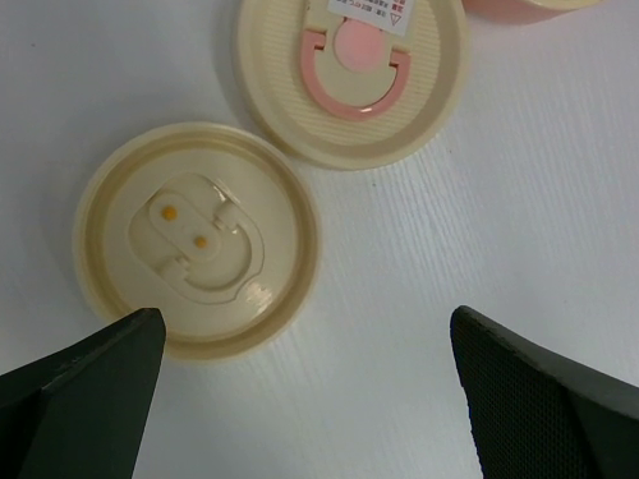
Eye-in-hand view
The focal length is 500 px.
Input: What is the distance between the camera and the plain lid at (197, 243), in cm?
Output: That's 24.4 centimeters.
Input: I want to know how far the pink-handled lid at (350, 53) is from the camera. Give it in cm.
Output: Maybe 23.9 centimeters.
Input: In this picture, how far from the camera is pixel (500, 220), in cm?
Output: Somewhere near 29.1 centimeters.
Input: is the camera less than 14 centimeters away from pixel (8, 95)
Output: nope
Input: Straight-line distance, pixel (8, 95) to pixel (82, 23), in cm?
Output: Looks like 4.6 centimeters.
